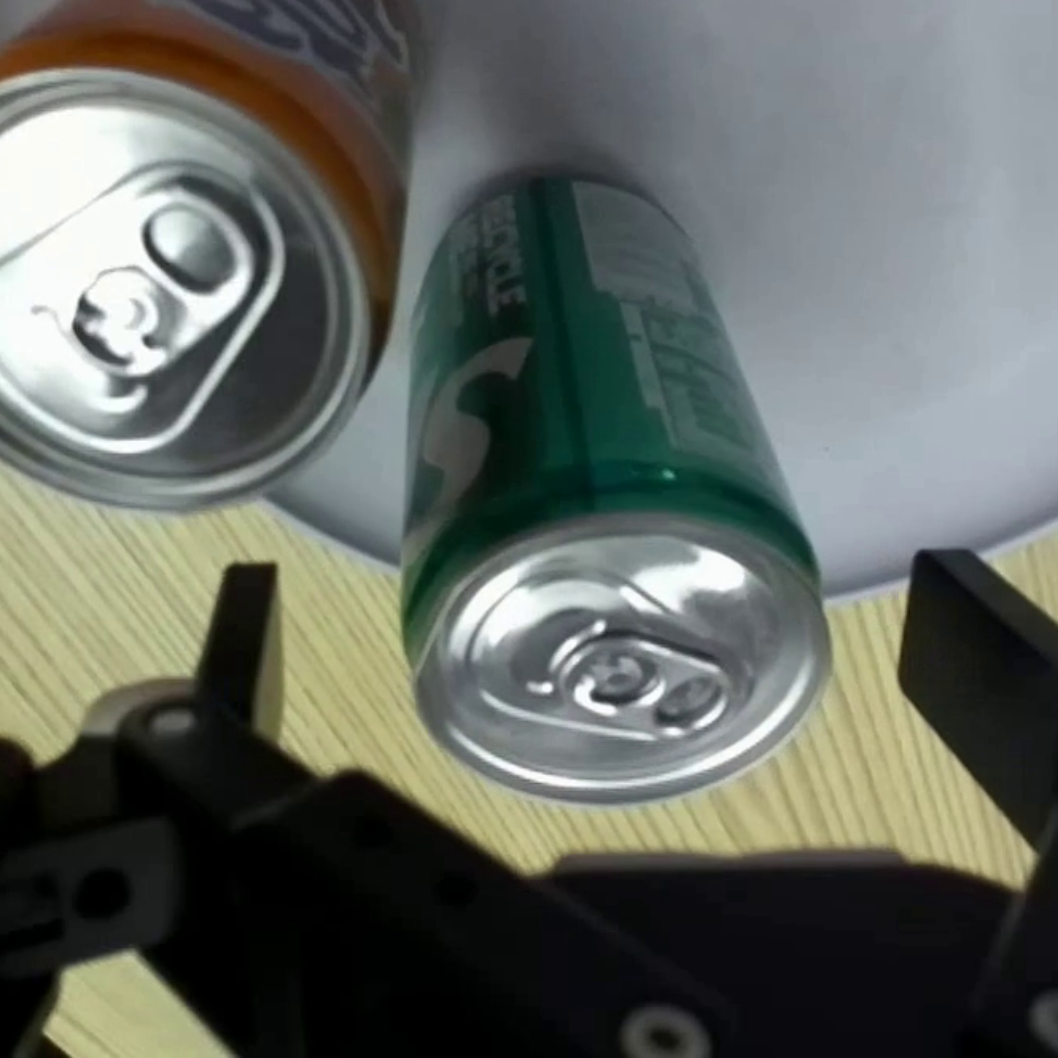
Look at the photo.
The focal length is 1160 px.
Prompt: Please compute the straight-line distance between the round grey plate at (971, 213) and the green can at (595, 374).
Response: approx. 10.9 centimeters

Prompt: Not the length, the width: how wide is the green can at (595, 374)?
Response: approx. 5.1 centimeters

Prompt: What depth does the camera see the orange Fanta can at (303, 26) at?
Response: approx. 13.7 centimeters

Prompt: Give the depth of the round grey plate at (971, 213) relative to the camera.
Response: approx. 22.0 centimeters

